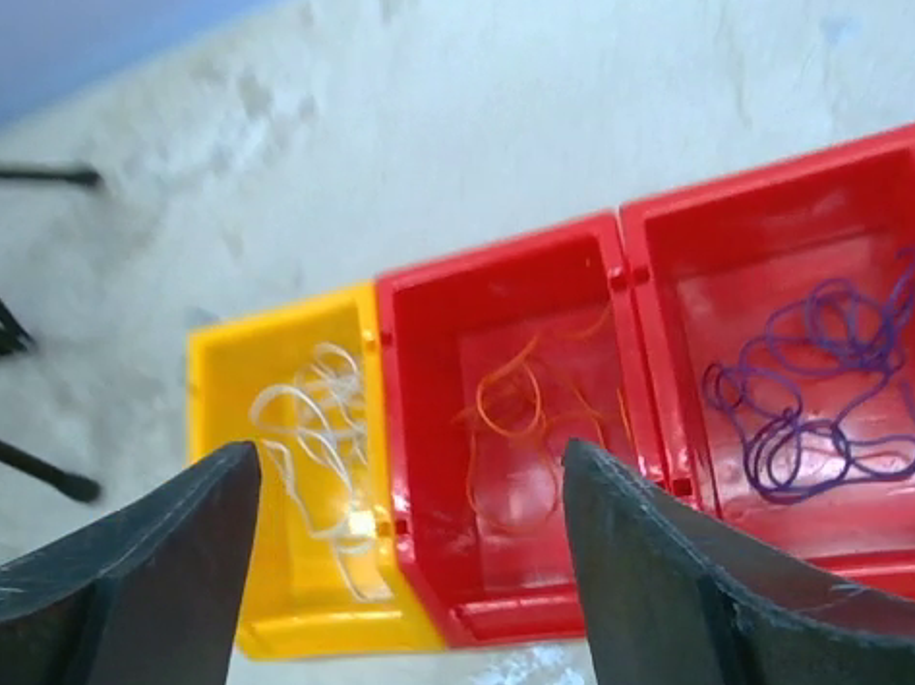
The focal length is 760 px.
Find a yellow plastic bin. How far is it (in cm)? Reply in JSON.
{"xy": [327, 593], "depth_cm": 43.2}
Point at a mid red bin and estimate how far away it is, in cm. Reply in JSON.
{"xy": [511, 355], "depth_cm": 41.7}
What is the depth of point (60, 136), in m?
0.660
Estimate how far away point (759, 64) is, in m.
0.396
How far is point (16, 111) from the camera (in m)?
0.700
